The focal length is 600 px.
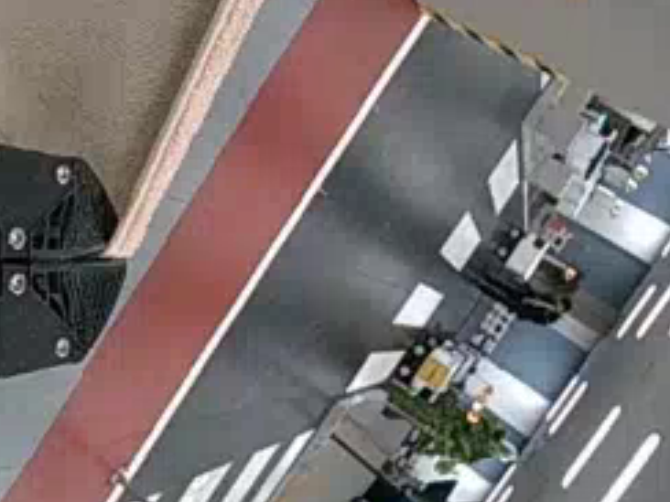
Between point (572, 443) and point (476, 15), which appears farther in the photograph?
point (572, 443)

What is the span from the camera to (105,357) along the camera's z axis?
7.771ft

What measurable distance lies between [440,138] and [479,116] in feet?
2.306

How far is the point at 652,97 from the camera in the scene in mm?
2329

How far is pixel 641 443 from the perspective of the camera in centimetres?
590.8

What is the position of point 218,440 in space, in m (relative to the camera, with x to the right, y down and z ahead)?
(-0.801, 1.298, 4.046)

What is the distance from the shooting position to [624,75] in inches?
90.80

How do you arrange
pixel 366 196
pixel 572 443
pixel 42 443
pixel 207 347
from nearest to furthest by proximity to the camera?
pixel 42 443
pixel 207 347
pixel 366 196
pixel 572 443

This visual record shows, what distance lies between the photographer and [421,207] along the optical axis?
16.125ft

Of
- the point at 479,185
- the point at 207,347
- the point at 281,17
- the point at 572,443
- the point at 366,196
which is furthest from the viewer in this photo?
the point at 572,443

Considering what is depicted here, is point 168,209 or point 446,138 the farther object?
point 446,138

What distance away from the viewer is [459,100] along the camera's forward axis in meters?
4.259

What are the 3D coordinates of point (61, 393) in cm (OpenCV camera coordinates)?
(-105.2, 54.9, 225.5)

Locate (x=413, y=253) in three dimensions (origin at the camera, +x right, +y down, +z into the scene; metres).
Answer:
(0.727, 0.026, 5.601)

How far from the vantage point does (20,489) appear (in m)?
2.391

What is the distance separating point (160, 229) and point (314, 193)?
1116 millimetres

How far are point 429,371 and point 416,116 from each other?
17.417ft

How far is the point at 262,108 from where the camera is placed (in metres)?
2.297

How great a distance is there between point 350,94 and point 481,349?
10.885 m

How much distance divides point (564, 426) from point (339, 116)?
31.619ft

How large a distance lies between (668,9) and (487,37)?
3.194ft

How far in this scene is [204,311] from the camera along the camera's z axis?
9.311 feet

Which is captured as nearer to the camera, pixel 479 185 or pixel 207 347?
pixel 207 347
